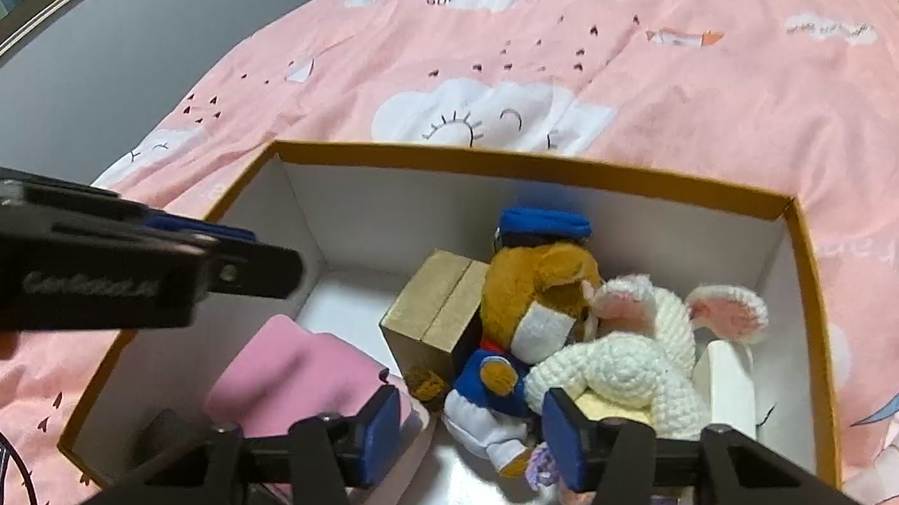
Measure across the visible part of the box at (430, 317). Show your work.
Actual span ≈ 4.8 cm
Edges: (397, 297), (476, 346)
Apparent span = √((476 − 397)² + (346 − 297)²) = 93 px
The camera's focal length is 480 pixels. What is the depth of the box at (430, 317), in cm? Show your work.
Distance from the camera = focal length × actual span ÷ apparent span = 480 × 4.8 ÷ 93 = 24.8 cm
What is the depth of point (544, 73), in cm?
43.7
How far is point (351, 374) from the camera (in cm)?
21.8
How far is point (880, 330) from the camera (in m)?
0.182
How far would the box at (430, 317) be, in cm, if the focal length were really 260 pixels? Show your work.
Distance from the camera = focal length × actual span ÷ apparent span = 260 × 4.8 ÷ 93 = 13.4 cm
